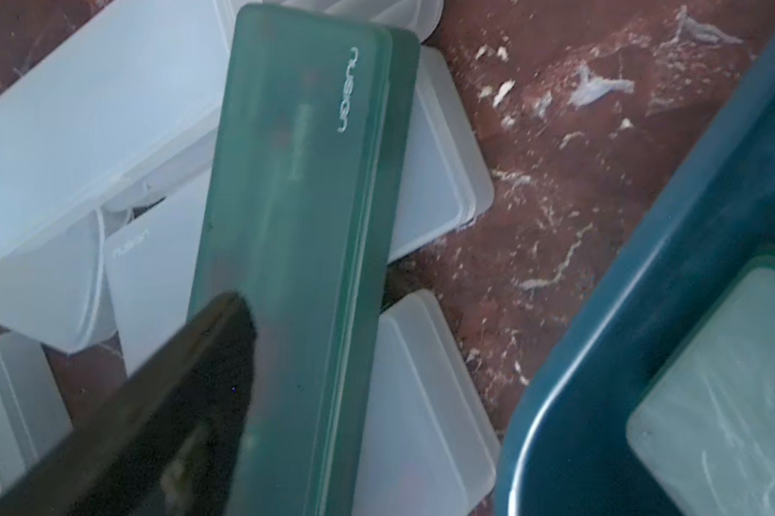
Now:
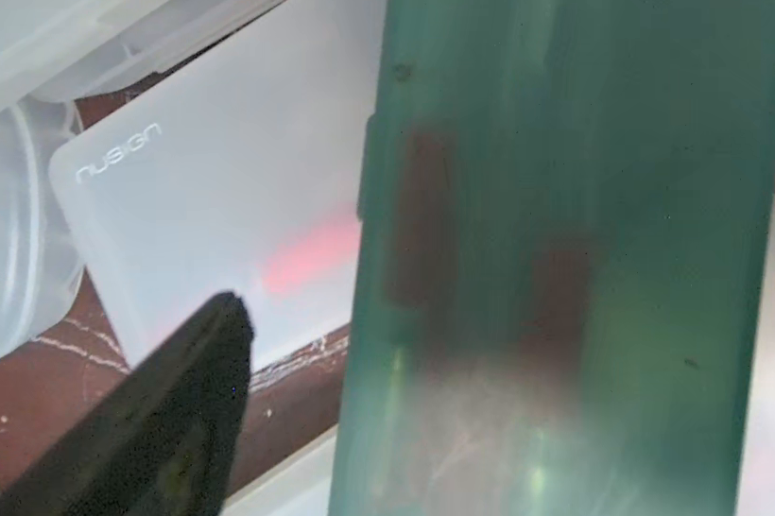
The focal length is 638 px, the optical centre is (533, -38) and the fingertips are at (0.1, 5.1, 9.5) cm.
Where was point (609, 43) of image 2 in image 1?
[291, 225]
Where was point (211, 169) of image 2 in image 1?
[169, 257]
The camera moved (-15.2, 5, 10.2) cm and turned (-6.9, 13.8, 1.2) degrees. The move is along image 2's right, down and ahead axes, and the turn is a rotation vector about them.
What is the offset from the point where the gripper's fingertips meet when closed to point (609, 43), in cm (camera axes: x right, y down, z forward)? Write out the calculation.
Same point in image 1: (291, 225)
Lens distortion: small
With the camera's turn undone = (291, 225) rotated by (6.9, -13.8, -1.2) degrees = (115, 173)
Parallax in x = 115 - 609 = -494 px
Pixels from centre = 115 - 533 = -418 px
Depth = (focal length · move right - pixels from centre · move ahead) / parallax = (638 · (-15.2) - (-418) · 10.2) / (-494) = (-9697.6 - (-4263.6)) / (-494) = -5434 / (-494) = 11.0 cm
Right of the camera = (x - centre x) · depth / focal length = (609 - 533) · 11.0 / 638 = 1.3 cm
Down from the camera = (y - centre y) · depth / focal length = (43 - (-38)) · 11.0 / 638 = 1.4 cm
From the fingertips = (right, down, depth) - fingertips = (1.3, 1.4, 11.0) - (0.1, 5.1, 9.5) = (1.2, -3.7, 1.5) cm
Would closing now pinch that exact spot? no
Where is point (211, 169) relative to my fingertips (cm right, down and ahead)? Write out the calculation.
Same point in image 1: (169, 257)
Lens distortion: small
With the camera's turn undone = (169, 257) rotated by (6.9, -13.8, -1.2) degrees = (-37, 223)
Parallax in x = -37 - 211 = -248 px
Pixels from centre = -37 - 533 = -570 px
Depth = (focal length · move right - pixels from centre · move ahead) / parallax = (638 · (-15.2) - (-570) · 10.2) / (-248) = (-9697.6 - (-5814)) / (-248) = -3883.6 / (-248) = 15.7 cm
Right of the camera ≈ -7.9 cm
Down from the camera ≈ 4.8 cm
From the fingertips = (right, down, depth) - fingertips = (-7.9, 4.8, 15.7) - (0.1, 5.1, 9.5) = (-8.0, -0.3, 6.2) cm
Would closing now pinch that exact spot? no
